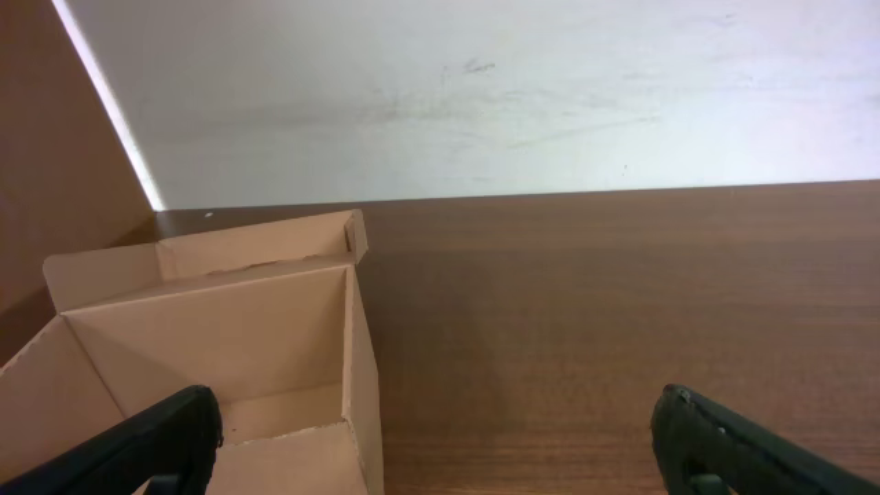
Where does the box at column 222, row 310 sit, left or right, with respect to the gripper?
left
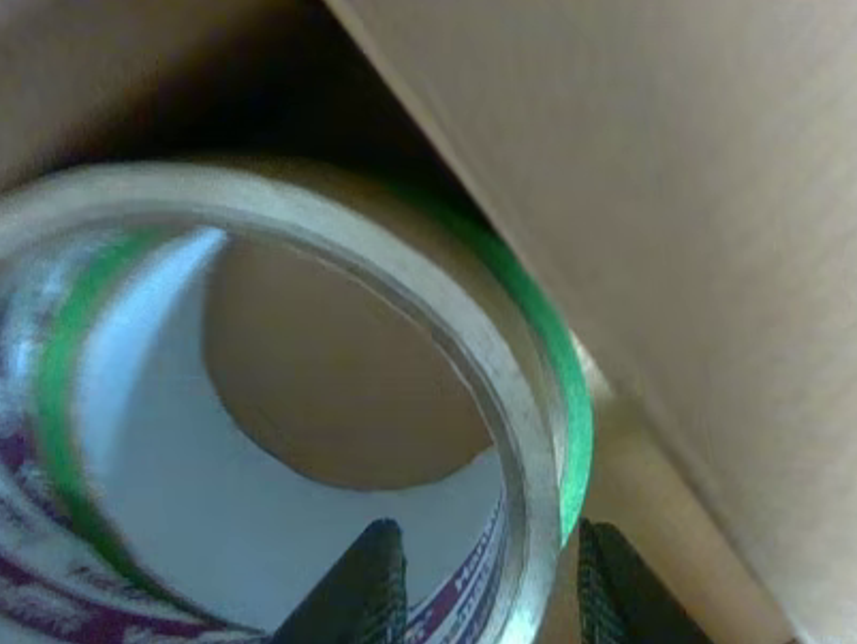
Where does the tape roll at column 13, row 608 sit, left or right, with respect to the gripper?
left
